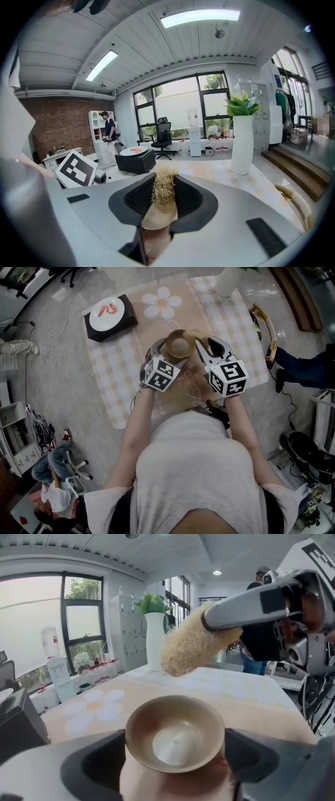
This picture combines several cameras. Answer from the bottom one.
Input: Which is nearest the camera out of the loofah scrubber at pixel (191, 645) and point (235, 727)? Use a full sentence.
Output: Between the loofah scrubber at pixel (191, 645) and point (235, 727), the one closer to the camera is the loofah scrubber at pixel (191, 645).
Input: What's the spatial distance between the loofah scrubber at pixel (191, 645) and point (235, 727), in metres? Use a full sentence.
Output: The actual distance between the loofah scrubber at pixel (191, 645) and point (235, 727) is close to 0.159 metres.
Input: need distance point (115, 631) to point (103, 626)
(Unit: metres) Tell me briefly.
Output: The distance of point (115, 631) from point (103, 626) is about 0.524 metres.
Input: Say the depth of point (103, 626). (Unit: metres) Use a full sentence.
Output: In this image, the depth of point (103, 626) is roughly 2.367 metres.
